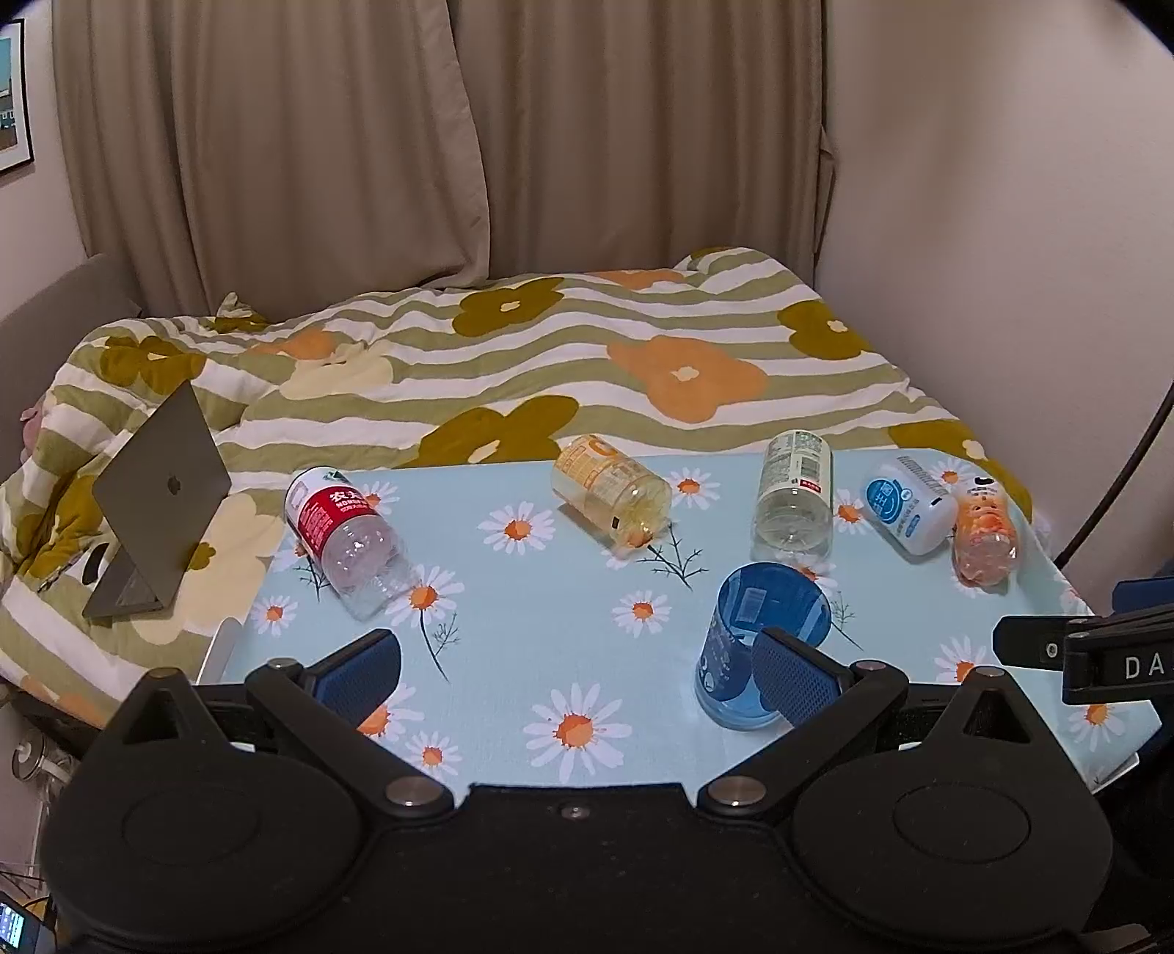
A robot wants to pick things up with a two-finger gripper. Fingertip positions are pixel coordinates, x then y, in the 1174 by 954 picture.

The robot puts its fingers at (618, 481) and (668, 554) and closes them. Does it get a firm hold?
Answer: No

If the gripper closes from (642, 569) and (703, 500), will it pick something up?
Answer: No

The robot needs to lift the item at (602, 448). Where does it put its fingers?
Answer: [[591, 534], [674, 488]]

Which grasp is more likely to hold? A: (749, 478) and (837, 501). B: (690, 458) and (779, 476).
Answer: A

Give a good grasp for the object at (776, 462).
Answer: [[747, 483], [838, 502]]

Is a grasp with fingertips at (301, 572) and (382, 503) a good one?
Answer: Yes

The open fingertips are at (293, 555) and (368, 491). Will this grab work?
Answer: Yes

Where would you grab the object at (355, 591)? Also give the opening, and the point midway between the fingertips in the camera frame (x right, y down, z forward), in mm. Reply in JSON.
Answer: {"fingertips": [[297, 562], [380, 506]], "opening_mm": 82, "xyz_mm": [-185, 19, 402]}

